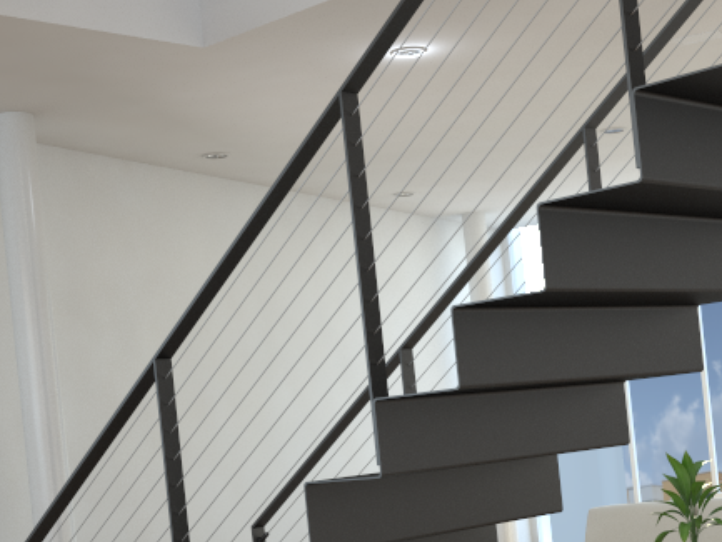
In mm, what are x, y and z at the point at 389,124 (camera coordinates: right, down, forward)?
(127, -623, 6434)

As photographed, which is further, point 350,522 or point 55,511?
point 55,511

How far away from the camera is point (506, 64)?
18.2ft

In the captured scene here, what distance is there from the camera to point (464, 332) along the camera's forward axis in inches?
119

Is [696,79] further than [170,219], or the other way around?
[170,219]

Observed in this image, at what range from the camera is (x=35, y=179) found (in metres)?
5.68

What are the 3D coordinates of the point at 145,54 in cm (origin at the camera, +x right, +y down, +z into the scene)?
(-69, -70, 503)

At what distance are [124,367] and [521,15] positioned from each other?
2528 mm

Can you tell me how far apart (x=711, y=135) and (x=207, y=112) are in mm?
3345

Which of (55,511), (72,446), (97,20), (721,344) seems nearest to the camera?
(55,511)

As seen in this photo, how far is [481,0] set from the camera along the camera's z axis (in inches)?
185

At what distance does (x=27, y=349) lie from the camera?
5564 millimetres

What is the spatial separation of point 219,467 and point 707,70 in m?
4.74

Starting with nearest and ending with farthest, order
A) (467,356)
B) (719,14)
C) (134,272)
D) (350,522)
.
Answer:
(467,356), (350,522), (719,14), (134,272)

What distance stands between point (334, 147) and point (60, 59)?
2.02 m

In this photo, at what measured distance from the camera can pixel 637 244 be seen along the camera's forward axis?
10.0ft

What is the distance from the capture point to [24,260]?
5.60 m

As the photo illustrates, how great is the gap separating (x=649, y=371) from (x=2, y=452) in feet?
10.3

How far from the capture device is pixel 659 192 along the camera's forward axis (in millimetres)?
2820

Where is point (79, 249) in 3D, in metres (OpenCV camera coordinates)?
(-1.17, -0.08, 6.35)

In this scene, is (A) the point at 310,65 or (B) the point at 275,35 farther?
(A) the point at 310,65

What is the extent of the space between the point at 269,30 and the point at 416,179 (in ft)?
10.1

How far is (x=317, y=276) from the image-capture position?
8.00 m
